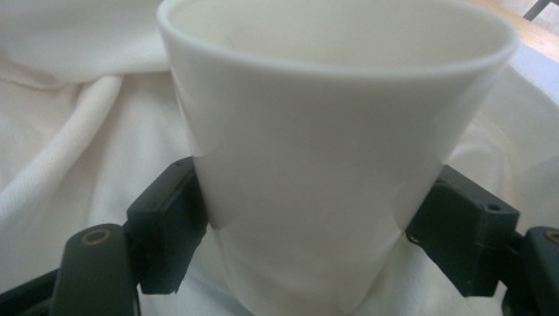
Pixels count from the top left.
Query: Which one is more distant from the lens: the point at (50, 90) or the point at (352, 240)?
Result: the point at (50, 90)
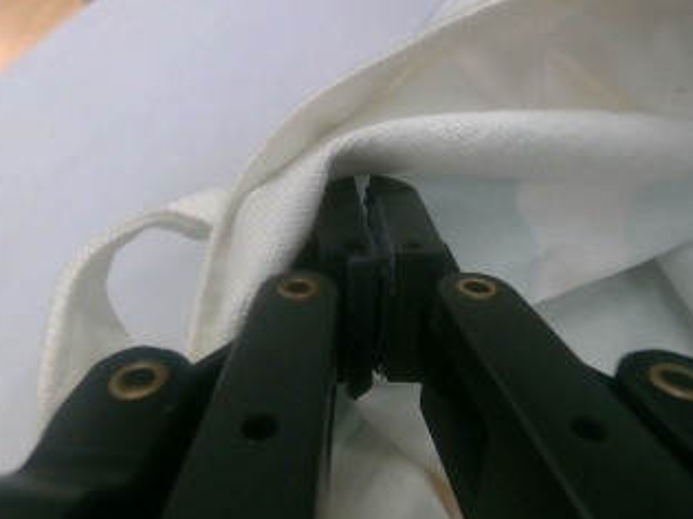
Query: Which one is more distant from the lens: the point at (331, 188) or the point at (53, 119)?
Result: the point at (53, 119)
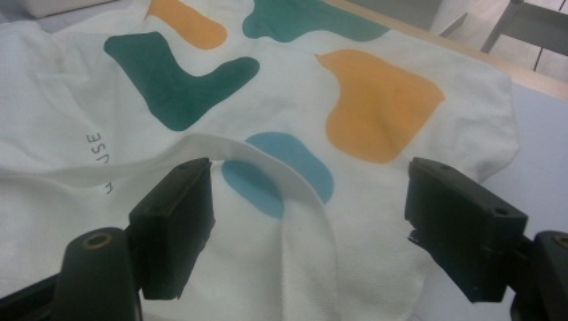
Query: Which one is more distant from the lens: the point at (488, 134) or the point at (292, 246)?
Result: the point at (488, 134)
